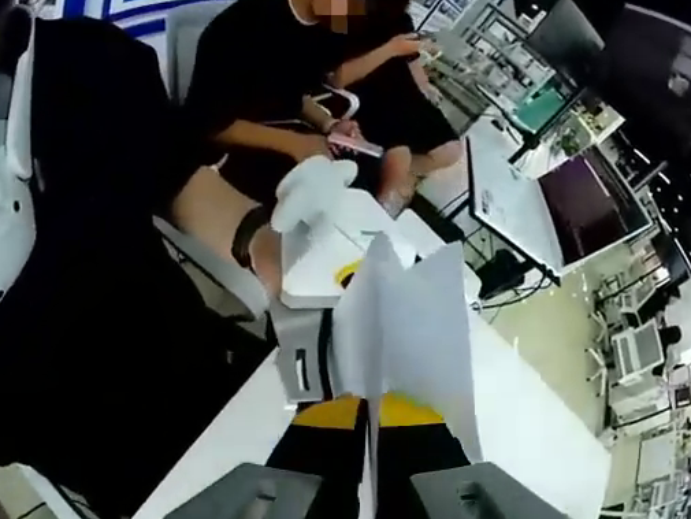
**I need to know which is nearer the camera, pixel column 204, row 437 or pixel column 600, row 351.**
Pixel column 204, row 437

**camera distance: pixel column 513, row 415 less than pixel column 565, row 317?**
Yep

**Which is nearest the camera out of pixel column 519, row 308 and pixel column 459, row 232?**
Pixel column 459, row 232

